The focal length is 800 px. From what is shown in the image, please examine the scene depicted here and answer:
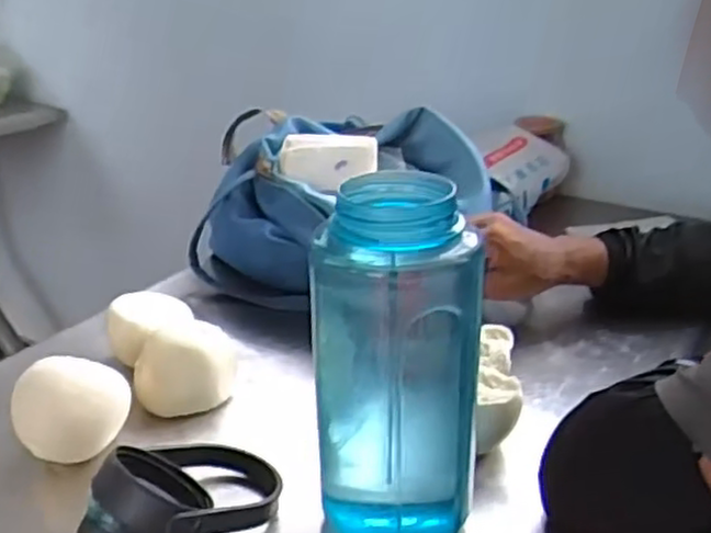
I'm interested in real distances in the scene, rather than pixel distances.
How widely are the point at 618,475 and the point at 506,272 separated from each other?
320 millimetres

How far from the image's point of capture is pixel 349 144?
856 mm

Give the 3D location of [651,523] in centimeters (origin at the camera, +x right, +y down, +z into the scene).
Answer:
(17.9, 15.6, 47.9)

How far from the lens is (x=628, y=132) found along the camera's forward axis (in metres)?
1.060

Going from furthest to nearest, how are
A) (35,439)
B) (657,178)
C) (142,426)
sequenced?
(657,178)
(142,426)
(35,439)

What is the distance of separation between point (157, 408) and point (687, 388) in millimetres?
406

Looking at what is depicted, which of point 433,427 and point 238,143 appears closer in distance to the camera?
point 433,427

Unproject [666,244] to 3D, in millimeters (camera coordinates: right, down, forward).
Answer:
(317, -23, 815)

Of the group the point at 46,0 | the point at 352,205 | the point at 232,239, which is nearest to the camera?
the point at 352,205

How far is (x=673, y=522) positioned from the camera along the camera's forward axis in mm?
473

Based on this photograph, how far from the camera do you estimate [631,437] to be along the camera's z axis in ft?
1.594

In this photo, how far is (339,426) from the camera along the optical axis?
0.483 meters

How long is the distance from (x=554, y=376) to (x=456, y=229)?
0.313 meters

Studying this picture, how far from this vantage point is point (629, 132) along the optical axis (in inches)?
41.64

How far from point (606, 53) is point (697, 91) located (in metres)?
0.507

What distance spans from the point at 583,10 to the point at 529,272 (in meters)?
0.509

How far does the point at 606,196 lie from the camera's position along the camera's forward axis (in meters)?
1.099

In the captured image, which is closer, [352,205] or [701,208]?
[352,205]

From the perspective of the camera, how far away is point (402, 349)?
1.473 feet

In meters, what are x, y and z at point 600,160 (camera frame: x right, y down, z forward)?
(0.339, -0.146, 1.111)

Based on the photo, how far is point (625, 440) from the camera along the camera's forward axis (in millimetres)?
490

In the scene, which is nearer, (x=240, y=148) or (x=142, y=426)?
(x=142, y=426)

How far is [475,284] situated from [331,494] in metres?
0.178
